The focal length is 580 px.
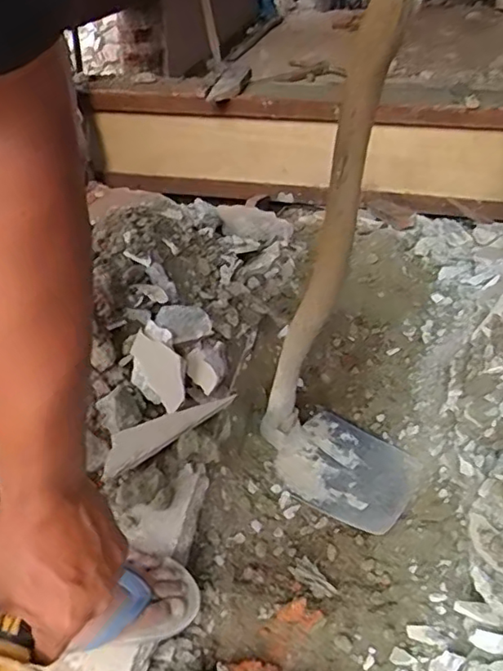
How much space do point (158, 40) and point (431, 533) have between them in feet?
6.614

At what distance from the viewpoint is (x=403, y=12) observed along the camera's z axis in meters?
0.465

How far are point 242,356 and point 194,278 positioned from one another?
171 mm

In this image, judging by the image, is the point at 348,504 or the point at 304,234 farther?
the point at 304,234

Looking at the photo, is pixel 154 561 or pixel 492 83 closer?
pixel 154 561

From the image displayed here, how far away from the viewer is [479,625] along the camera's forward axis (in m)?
0.650

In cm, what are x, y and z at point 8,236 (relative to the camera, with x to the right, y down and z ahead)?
(-12.4, -5.1, 29.9)

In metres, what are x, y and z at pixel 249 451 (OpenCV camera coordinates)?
(-0.003, 0.189, 0.955)

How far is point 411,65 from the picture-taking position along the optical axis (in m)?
2.286

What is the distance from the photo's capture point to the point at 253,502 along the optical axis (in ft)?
2.916

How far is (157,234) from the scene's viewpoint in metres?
1.065

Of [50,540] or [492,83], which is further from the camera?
[492,83]

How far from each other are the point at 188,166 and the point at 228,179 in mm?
155

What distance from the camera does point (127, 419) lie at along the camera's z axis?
0.876m

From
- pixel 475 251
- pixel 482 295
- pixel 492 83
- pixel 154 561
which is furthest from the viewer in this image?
pixel 492 83

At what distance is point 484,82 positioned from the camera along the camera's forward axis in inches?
85.01

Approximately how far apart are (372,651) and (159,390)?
1.497 ft

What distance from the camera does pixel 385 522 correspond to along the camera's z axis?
0.865 meters

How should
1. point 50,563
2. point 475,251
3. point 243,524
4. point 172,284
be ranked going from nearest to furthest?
point 50,563 < point 243,524 < point 172,284 < point 475,251

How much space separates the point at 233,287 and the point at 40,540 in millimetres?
780

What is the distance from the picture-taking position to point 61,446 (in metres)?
0.352

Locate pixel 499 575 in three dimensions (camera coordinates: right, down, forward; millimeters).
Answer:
(290, 281, 674)

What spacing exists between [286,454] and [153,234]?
0.460 m
